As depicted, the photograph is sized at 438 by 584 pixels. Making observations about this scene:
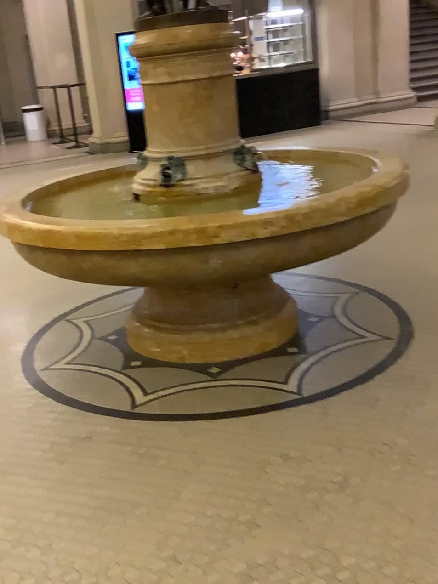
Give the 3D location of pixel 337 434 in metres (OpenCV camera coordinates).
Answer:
(0.43, 0.51, 2.70)

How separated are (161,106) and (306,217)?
97cm

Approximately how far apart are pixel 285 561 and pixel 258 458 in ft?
1.81

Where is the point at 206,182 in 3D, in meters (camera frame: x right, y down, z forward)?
(-0.06, -0.50, 3.32)

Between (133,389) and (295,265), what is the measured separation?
903 millimetres

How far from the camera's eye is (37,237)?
2883 mm

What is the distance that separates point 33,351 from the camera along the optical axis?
12.1 ft

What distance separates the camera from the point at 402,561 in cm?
204

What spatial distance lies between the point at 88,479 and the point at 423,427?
3.96 ft

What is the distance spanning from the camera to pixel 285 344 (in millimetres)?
3435

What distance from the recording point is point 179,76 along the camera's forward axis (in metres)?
3.22

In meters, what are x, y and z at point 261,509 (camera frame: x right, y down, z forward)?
(0.13, 0.68, 2.30)

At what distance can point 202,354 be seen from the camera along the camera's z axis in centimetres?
332

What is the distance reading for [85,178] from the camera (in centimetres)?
417

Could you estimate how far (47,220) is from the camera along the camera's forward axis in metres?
3.09

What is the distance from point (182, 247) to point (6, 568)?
1.21 m

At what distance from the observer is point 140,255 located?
107 inches

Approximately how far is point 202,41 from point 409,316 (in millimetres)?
1672
